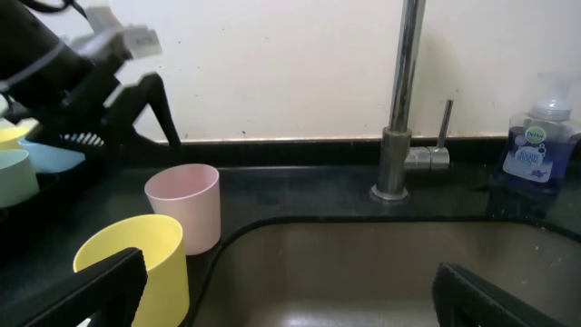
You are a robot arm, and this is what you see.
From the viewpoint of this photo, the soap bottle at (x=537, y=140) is 40cm away.
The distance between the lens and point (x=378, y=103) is 46cm.
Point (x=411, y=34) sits 33cm from the camera.
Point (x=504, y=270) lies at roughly 38cm from the camera.
